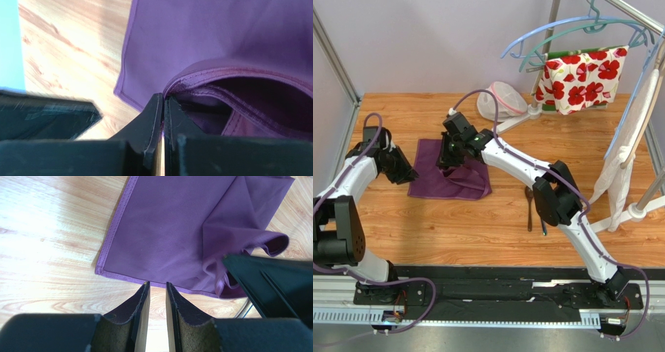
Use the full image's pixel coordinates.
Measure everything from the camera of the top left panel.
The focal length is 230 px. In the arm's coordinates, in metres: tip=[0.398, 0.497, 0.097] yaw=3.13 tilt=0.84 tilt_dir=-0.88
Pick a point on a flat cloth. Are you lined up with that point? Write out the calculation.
Flat cloth: pixel (238, 9)
Going straight down, the gripper lands at: (209, 72)
Error right in the image ~ 0.022 m
Error up in the image ~ 0.055 m
Image right, in the arm's axes = (cos(yaw), sin(yaw)) = (cos(3.13), sin(3.13)) = (-1.000, 0.012)
Image up, in the arm's axes = (-sin(yaw), cos(yaw)) = (-0.012, -1.000)
Move = error right * image right + error up * image up = 0.022 * (-1.000, 0.012) + 0.055 * (-0.012, -1.000) = (-0.023, -0.055) m
Goal = tip + move = (0.398, 0.497) + (-0.023, -0.055) = (0.375, 0.442) m
Distance to move = sqrt((-0.023)**2 + (-0.055)**2) = 0.060 m
Lined up (within 0.02 m)? 0.060 >= 0.02, so no
